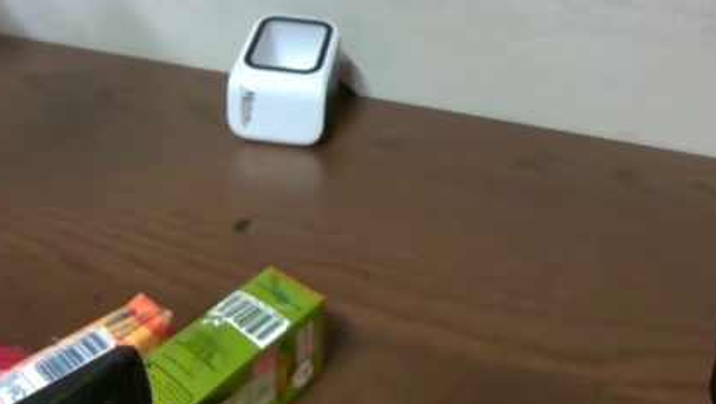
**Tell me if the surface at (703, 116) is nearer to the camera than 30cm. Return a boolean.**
false

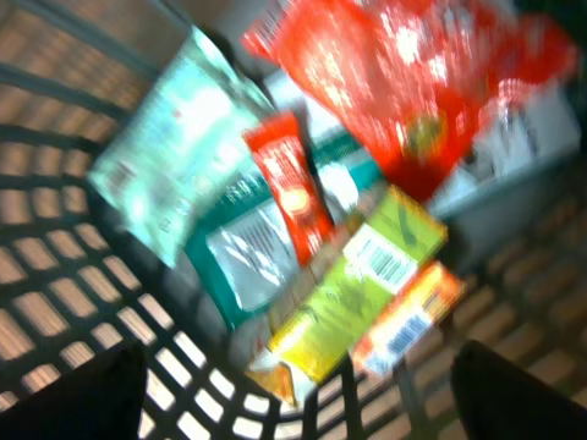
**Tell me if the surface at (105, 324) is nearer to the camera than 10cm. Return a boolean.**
false

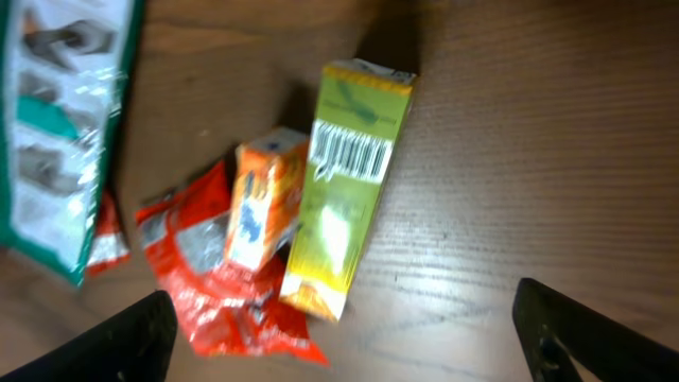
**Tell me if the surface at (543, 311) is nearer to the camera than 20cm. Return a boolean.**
true

